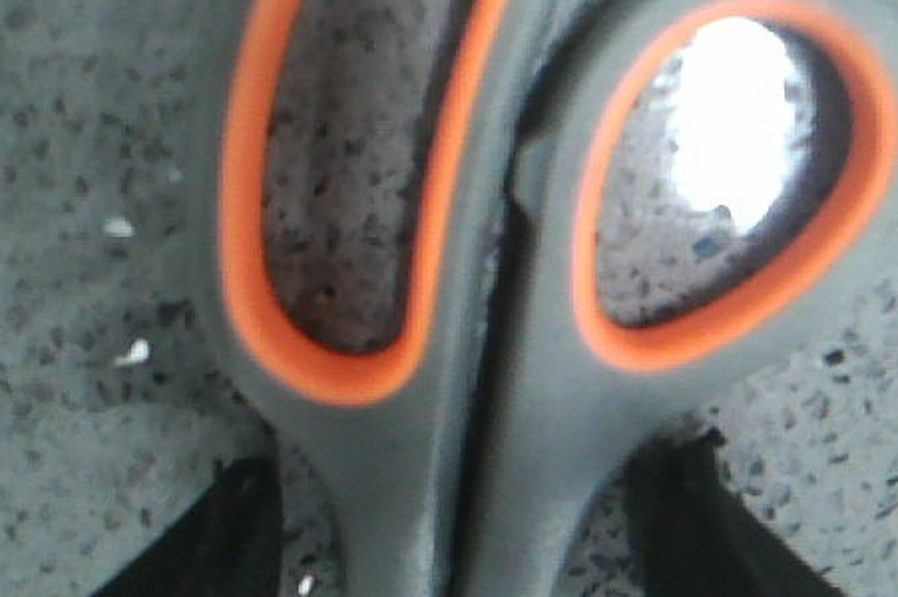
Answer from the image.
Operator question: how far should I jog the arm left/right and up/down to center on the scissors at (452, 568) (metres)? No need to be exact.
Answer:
left 0.00 / down 0.01
